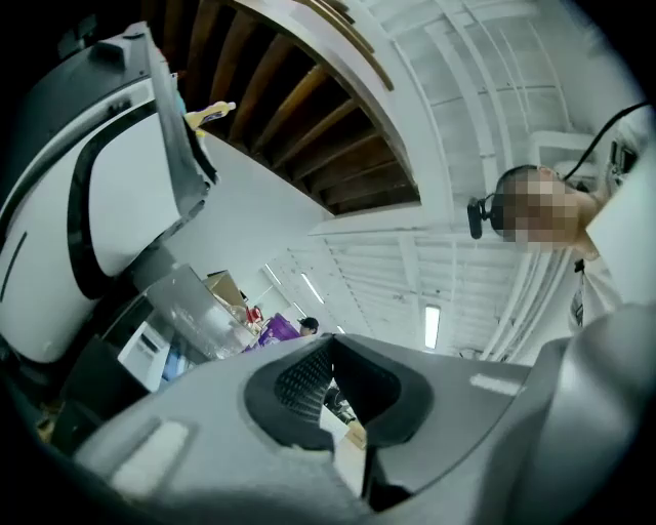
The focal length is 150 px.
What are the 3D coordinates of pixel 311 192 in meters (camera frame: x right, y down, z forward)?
(-0.236, -0.846, 1.875)

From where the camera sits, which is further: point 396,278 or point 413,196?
point 396,278

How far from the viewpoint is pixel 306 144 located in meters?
1.200

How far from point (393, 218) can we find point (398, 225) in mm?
83

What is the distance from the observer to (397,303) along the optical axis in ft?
8.617

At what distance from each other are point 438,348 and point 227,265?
3896 millimetres

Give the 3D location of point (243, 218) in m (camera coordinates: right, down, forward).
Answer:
(-0.888, -0.409, 1.453)

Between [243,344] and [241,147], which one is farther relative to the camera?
[241,147]

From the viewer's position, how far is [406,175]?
115.4cm

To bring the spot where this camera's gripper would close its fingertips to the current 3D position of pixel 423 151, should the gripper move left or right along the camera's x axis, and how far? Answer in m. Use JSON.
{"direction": "right", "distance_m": 0.696}

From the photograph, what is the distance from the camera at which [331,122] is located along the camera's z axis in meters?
0.896

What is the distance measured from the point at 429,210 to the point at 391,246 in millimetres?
876

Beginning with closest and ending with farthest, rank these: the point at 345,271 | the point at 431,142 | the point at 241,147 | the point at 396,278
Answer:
the point at 431,142 → the point at 241,147 → the point at 396,278 → the point at 345,271

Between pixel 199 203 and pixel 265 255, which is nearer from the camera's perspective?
pixel 199 203

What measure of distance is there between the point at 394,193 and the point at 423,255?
2.871ft

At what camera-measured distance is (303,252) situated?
3840 millimetres

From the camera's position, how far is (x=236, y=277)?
4.915ft

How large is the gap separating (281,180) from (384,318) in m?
3.259

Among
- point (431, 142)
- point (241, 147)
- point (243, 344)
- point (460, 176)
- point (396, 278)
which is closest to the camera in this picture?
point (243, 344)

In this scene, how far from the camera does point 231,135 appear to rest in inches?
43.76

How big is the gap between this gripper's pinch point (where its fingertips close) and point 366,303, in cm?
348.3

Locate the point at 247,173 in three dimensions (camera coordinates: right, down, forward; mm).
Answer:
(-862, -893, 1400)

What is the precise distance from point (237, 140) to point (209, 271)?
135.4cm

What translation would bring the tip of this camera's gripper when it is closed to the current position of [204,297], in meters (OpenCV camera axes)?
(-0.475, 0.094, 0.368)

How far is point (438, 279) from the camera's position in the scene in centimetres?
181.1

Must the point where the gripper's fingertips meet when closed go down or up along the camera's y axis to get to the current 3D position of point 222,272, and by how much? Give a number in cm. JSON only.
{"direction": "down", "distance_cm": 6.4}

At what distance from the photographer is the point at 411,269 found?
1.762m
